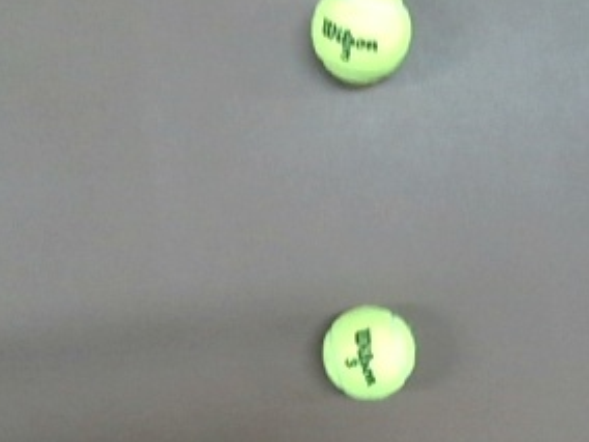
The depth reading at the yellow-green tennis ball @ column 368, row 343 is 578 mm.
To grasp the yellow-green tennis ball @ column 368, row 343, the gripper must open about 67 mm.
